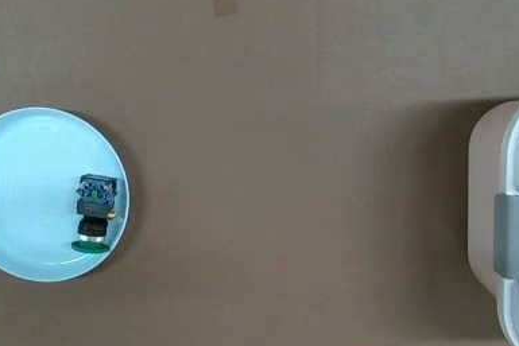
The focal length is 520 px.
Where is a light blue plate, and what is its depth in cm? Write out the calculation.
Pixel: (23, 164)
Edges: (41, 108), (41, 280)
Apparent size = 280 - 108 = 172 px
True size ~ 18.2 cm
Depth = focal length * true size / apparent size = 520 * 18.2 / 172 = 55.0 cm
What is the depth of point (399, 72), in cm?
52.2
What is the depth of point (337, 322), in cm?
55.8
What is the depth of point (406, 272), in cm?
54.8
